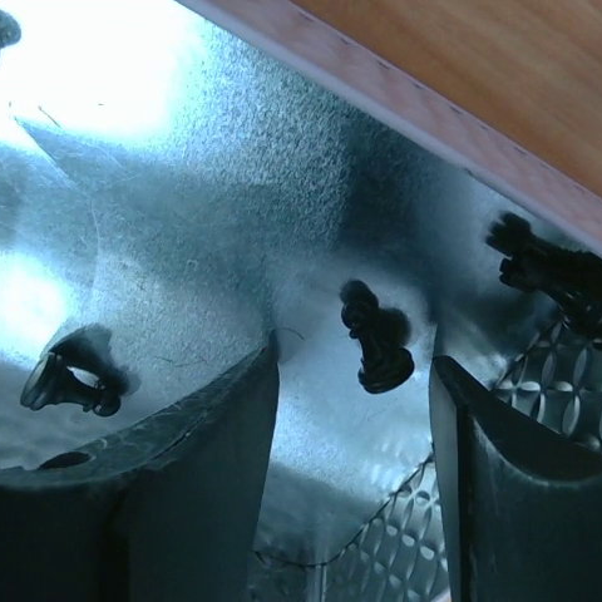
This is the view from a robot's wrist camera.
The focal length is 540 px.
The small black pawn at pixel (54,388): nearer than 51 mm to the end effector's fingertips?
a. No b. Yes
a

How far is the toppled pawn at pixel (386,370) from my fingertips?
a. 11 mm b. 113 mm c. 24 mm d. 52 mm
a

